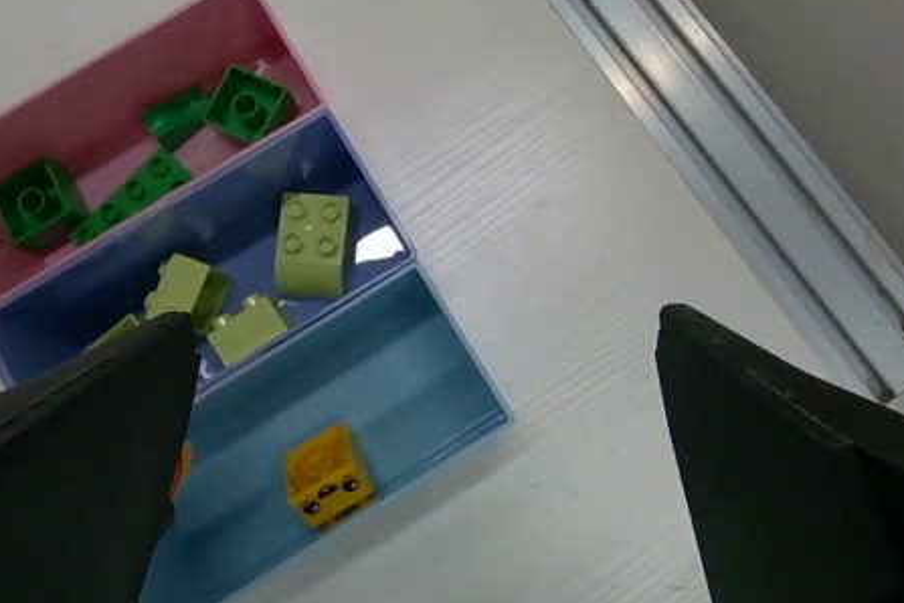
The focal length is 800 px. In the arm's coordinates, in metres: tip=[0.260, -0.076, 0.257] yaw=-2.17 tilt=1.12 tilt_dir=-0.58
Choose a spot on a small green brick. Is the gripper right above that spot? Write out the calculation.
Small green brick: pixel (312, 221)
Spot straight below the gripper: (470, 382)
Gap right in the picture ~ -0.071 m
Gap up in the picture ~ 0.072 m
Picture right, in the arm's axes = (cos(yaw), sin(yaw)) = (cos(-2.17), sin(-2.17)) = (-0.564, -0.826)
Picture up, in the arm's axes = (-sin(yaw), cos(yaw)) = (0.826, -0.564)
Move = gap right * picture right + gap up * picture up = -0.071 * (-0.564, -0.826) + 0.072 * (0.826, -0.564) = (0.100, 0.018) m
Goal = tip + move = (0.260, -0.076) + (0.100, 0.018) = (0.360, -0.058) m
Length of the move = sqrt(0.100**2 + 0.018**2) = 0.102 m
Lined up (within 0.02 m)? 0.102 >= 0.02, so no
